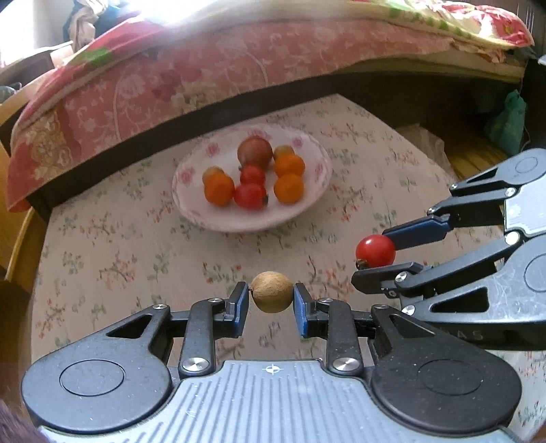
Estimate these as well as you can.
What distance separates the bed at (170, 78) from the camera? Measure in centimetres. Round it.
It's 31 cm away.

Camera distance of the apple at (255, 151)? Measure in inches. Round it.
Roughly 11 in from the viewpoint.

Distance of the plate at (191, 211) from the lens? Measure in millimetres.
253 mm from the camera.

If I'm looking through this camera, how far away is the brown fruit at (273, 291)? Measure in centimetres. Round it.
Roughly 15 cm from the viewpoint.

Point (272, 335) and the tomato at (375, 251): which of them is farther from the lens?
Point (272, 335), I'd say.

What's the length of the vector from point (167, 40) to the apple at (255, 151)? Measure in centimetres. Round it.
They're about 22 cm apart.

